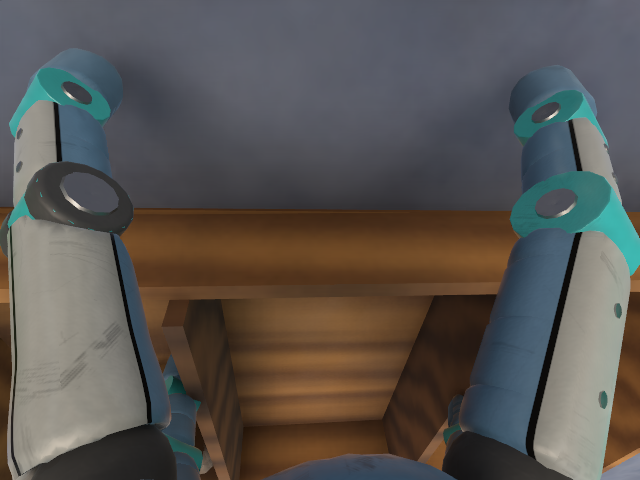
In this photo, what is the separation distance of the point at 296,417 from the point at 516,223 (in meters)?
0.241

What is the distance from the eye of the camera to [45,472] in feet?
0.127

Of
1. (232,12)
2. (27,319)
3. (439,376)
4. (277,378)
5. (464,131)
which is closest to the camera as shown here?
(27,319)

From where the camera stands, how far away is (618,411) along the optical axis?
194mm

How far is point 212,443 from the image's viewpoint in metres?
0.161

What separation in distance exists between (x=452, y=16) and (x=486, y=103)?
3.1 cm

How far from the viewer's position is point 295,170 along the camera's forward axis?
129 millimetres

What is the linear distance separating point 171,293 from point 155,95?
0.061 metres

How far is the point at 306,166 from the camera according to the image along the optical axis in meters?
0.129

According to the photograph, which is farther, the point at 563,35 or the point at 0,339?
the point at 0,339

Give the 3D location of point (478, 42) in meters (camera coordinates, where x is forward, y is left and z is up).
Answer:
(0.106, -0.047, 0.059)

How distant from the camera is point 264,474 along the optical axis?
0.783 ft

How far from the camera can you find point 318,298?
0.171 meters

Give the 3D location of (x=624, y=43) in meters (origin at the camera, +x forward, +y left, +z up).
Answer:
(0.109, -0.094, 0.060)

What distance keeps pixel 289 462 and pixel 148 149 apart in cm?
22.6

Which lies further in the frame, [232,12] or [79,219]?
[232,12]

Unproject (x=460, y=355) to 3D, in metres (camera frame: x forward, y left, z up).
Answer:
(0.151, -0.060, -0.049)

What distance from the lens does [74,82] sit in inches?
2.91

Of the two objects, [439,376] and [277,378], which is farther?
[277,378]

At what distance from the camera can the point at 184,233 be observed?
125 mm

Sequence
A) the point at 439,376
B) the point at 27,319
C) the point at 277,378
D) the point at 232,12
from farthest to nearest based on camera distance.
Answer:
the point at 277,378 > the point at 439,376 > the point at 232,12 > the point at 27,319

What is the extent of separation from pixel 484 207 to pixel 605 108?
51 mm

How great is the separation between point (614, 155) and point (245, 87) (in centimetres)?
13.9
